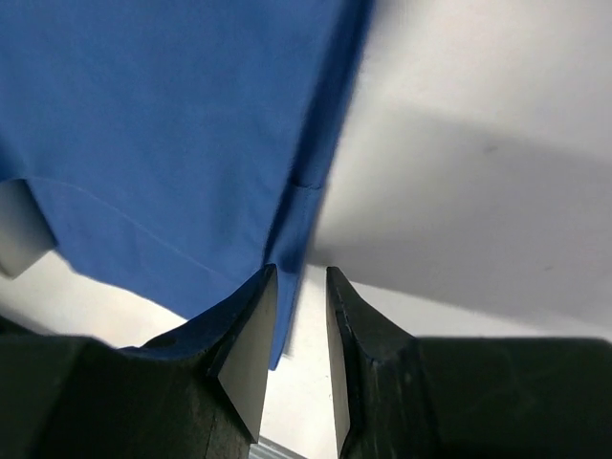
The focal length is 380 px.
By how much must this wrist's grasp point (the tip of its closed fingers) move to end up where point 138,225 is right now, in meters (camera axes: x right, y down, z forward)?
(-0.077, -0.020, 0.026)

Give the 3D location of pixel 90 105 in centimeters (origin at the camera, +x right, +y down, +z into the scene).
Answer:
(-8.2, -4.5, 13.7)

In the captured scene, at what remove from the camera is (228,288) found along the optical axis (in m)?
0.18

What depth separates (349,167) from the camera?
4.56 inches

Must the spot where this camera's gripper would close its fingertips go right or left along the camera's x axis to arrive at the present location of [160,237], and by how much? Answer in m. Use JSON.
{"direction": "left", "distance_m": 0.066}

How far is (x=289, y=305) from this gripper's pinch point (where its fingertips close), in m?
0.03

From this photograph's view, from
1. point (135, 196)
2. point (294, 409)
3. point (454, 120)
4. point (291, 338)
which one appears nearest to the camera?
point (454, 120)

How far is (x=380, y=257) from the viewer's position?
13.4 centimetres

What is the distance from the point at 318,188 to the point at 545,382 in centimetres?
9.8

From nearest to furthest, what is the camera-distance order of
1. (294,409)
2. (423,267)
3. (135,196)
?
(423,267)
(135,196)
(294,409)

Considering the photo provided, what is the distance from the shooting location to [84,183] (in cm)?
16.9

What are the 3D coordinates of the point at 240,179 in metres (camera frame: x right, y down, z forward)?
(-0.026, -0.017, 0.133)

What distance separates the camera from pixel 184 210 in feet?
0.51

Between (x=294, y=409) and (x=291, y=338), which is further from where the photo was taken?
(x=294, y=409)

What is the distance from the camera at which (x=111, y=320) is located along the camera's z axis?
29.1 centimetres

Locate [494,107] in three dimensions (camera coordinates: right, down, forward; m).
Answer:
(0.043, -0.029, 0.089)

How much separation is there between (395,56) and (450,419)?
83 mm

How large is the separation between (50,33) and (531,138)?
5.75 inches

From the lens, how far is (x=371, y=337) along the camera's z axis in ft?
0.26

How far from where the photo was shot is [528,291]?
119 mm

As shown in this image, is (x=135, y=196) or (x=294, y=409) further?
(x=294, y=409)

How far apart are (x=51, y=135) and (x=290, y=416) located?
23.0 centimetres

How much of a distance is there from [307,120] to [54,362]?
90mm

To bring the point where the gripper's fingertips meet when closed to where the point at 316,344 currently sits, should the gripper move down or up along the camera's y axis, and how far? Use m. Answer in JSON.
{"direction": "down", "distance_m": 0.041}

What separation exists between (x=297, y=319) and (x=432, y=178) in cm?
10.4

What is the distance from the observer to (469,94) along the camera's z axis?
0.292 feet

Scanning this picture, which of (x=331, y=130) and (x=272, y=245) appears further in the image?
(x=272, y=245)
